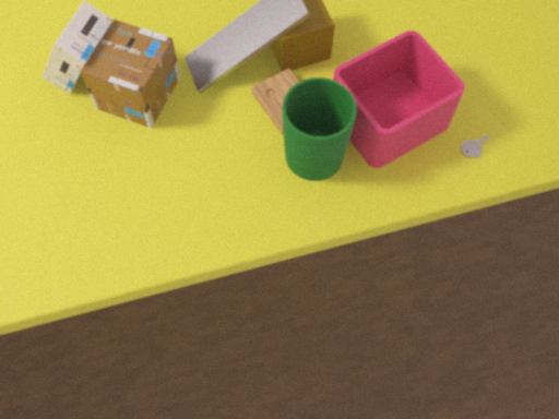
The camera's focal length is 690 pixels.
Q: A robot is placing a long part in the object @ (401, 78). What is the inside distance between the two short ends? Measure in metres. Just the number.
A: 0.12
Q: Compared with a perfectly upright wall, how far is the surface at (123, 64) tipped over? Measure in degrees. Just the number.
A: 90
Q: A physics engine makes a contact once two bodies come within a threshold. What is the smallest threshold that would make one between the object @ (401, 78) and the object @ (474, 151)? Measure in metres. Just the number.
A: 0.03
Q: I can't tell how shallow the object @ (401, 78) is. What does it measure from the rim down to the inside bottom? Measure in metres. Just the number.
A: 0.08
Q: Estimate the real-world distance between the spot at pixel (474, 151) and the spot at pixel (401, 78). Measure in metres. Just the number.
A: 0.15
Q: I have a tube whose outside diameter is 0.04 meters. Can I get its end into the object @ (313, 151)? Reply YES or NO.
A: YES
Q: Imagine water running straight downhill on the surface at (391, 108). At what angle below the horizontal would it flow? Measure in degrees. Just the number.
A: 0
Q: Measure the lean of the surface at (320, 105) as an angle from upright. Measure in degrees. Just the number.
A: 3
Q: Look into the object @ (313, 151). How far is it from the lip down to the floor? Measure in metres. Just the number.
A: 0.11
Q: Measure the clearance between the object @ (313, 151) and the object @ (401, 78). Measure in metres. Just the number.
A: 0.01
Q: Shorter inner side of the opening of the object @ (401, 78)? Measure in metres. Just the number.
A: 0.10
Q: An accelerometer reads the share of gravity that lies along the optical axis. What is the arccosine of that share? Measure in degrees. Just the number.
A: 26
